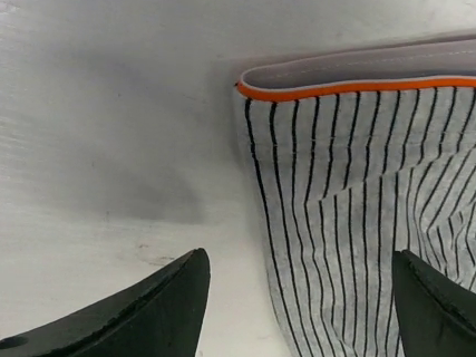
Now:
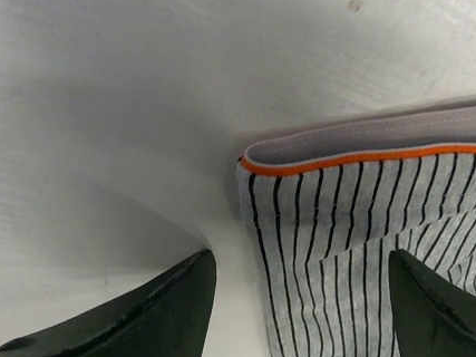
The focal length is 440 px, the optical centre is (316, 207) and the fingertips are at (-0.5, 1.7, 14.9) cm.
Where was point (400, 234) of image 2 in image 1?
[400, 175]
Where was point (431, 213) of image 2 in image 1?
[430, 151]
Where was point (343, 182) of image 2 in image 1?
[339, 112]
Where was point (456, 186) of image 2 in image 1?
[455, 123]
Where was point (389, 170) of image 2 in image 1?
[387, 101]
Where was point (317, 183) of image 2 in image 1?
[313, 112]
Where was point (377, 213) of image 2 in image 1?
[375, 149]
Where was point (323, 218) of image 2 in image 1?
[321, 151]
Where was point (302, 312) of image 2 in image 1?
[302, 255]
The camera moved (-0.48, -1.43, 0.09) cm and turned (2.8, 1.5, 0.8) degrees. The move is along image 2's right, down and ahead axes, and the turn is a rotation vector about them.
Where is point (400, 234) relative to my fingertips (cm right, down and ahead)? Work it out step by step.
Same point in image 1: (400, 175)
Lens distortion: small
Corrected for the turn = (400, 175) rotated by (-2.8, -1.5, -0.8) degrees = (388, 196)
Parallax in y = 196 − 234 = -38 px
Pixels from centre = 196 − 207 = -11 px
Depth = (focal length × move down − pixels from centre × move ahead) ÷ parallax = (440 × (-1.43) − (-11) × 0.09) ÷ (-38) = (-629.2 − (-0.99)) ÷ (-38) = -628.21 ÷ (-38) = 16.5 cm
Right of the camera = (x − centre x) × depth ÷ focal length = (400 − 316) × 16.5 ÷ 440 = 3.1 cm
Down from the camera = (y − centre y) × depth ÷ focal length = (234 − 207) × 16.5 ÷ 440 = 1.0 cm
From the fingertips = (right, down, depth) − fingertips = (3.1, 1.0, 16.5) − (-0.5, 1.7, 14.9) = (3.6, -0.7, 1.6) cm
Is that point where the fingertips would close? no
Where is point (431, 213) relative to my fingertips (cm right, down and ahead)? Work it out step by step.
Same point in image 1: (430, 151)
Lens distortion: small
Corrected for the turn = (430, 151) rotated by (-2.8, -1.5, -0.8) degrees = (417, 172)
Parallax in y = 172 − 213 = -41 px
Pixels from centre = 172 − 207 = -35 px
Depth = (focal length × move down − pixels from centre × move ahead) ÷ parallax = (440 × (-1.43) − (-35) × 0.09) ÷ (-41) = (-629.2 − (-3.15)) ÷ (-41) = -626.05 ÷ (-41) = 15.3 cm
Right of the camera = (x − centre x) × depth ÷ focal length = (431 − 316) × 15.3 ÷ 440 = 4.0 cm
Down from the camera = (y − centre y) × depth ÷ focal length = (213 − 207) × 15.3 ÷ 440 = 0.2 cm
From the fingertips = (right, down, depth) − fingertips = (4.0, 0.2, 15.3) − (-0.5, 1.7, 14.9) = (4.5, -1.5, 0.4) cm
Is that point where the fingertips would close? maybe
